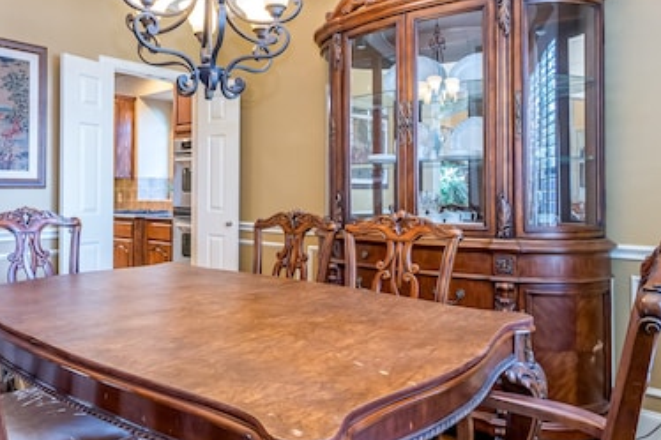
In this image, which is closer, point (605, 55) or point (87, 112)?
point (605, 55)

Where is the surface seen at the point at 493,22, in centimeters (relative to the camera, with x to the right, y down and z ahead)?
(73, -90, 245)

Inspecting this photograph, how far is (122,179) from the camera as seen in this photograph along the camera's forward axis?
6564 mm

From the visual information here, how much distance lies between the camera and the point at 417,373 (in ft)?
3.40

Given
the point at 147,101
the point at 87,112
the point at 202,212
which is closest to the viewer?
the point at 87,112

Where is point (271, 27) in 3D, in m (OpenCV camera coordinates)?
(-0.23, -0.74, 2.01)

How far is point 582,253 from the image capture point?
242 cm

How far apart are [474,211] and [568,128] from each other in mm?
569

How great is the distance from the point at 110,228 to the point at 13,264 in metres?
1.29

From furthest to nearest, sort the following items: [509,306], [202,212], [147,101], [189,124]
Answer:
1. [147,101]
2. [189,124]
3. [202,212]
4. [509,306]

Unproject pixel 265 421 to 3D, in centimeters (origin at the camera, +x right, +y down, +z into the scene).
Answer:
(-10, 30, 81)

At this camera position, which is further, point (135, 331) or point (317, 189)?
point (317, 189)

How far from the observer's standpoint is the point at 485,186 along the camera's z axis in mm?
2513

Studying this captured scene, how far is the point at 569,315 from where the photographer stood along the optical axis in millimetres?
2416

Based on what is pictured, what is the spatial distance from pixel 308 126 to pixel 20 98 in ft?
5.99

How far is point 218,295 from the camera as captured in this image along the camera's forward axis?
1.76 meters

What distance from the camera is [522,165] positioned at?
7.96 ft

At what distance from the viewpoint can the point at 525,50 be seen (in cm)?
242

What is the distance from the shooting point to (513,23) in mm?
2424

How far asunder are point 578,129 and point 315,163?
5.49 feet

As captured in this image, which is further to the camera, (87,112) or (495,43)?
(87,112)

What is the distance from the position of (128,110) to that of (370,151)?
14.6 feet

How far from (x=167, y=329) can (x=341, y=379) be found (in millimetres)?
525
